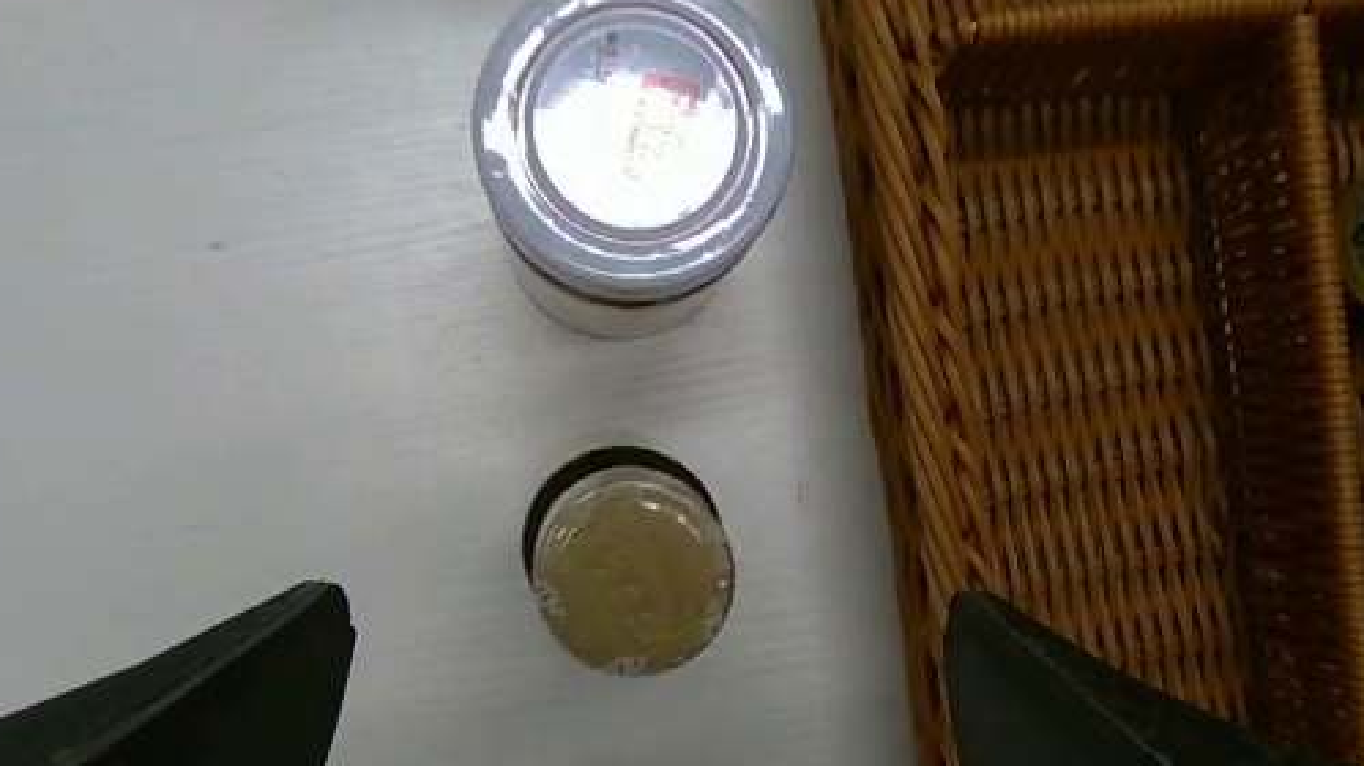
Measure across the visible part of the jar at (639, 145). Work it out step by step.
Physical size ≈ 6.1 cm
Endpoints: (489, 202), (789, 90)
Size in the image = √((789 - 489)² + (202 - 90)²) = 320 px
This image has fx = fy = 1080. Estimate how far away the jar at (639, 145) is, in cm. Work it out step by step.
Distance = focal length · physical size / size in the image = 1080 · 6.1 / 320 = 20.6 cm
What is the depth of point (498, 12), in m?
0.289
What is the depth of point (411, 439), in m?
0.291
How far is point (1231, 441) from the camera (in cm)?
30.0
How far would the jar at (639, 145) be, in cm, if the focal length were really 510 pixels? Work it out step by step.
Distance = focal length · physical size / size in the image = 510 · 6.1 / 320 = 9.7 cm
